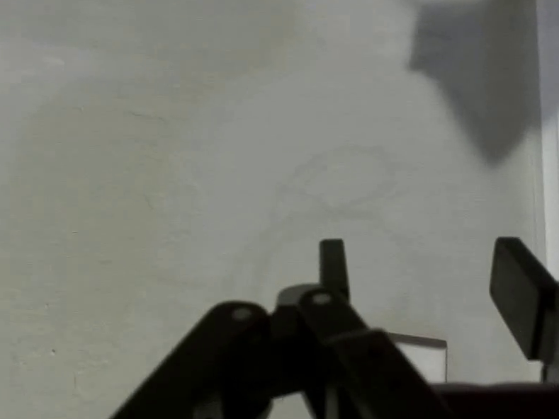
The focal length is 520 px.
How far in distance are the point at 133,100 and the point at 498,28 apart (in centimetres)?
30.9

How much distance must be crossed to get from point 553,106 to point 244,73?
256mm

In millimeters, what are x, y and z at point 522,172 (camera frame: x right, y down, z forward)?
(192, -30, 395)

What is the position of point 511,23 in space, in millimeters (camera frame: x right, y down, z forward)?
(203, -164, 444)

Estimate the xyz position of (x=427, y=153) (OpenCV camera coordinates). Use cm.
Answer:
(11.5, -4.4, 39.6)

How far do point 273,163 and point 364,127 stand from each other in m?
0.078

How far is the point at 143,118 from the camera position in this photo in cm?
38.8

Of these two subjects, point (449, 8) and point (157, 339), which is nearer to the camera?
point (157, 339)

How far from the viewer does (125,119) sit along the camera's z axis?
387 millimetres

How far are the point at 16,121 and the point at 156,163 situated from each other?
0.324 ft

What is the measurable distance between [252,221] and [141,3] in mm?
196

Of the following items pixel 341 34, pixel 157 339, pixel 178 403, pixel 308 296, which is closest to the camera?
pixel 178 403

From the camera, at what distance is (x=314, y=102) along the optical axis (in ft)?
1.325

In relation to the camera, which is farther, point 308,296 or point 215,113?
point 215,113

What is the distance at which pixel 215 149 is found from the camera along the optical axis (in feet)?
1.260

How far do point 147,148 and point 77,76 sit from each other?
0.248ft

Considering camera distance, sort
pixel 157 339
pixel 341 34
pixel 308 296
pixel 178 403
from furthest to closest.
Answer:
1. pixel 341 34
2. pixel 157 339
3. pixel 308 296
4. pixel 178 403

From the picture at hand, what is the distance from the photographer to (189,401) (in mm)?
91

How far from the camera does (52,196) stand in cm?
36.3

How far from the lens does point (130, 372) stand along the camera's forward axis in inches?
12.68

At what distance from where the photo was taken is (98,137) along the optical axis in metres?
0.380

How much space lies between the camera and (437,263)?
0.364m

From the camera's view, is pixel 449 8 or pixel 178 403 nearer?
pixel 178 403
